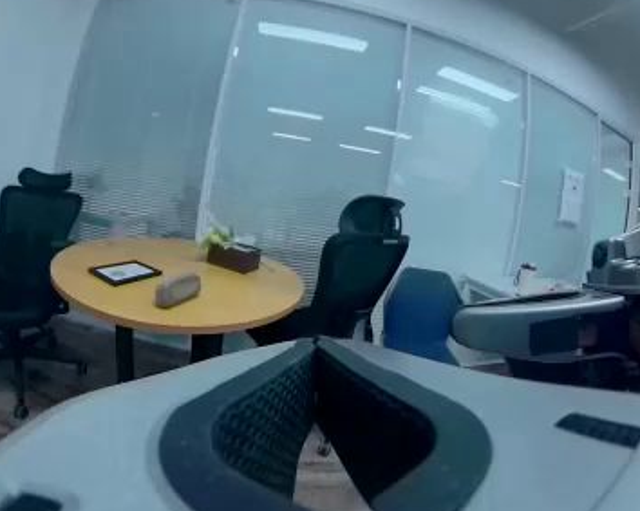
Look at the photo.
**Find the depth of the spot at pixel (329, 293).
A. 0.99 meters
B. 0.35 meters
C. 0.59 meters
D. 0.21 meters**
A

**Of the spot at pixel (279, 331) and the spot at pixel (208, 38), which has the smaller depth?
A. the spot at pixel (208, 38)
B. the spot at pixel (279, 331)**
B

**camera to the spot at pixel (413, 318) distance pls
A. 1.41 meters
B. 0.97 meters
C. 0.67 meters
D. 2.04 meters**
A

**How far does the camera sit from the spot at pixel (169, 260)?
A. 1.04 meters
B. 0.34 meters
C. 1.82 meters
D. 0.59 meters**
A

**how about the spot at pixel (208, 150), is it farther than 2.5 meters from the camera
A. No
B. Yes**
A

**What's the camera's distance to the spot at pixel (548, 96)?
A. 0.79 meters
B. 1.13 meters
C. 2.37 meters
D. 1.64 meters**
D

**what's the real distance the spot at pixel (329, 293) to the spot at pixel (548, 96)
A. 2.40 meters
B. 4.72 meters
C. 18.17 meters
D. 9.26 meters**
A

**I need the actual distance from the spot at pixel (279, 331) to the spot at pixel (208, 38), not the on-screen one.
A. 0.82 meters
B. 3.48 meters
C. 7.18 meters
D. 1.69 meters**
D

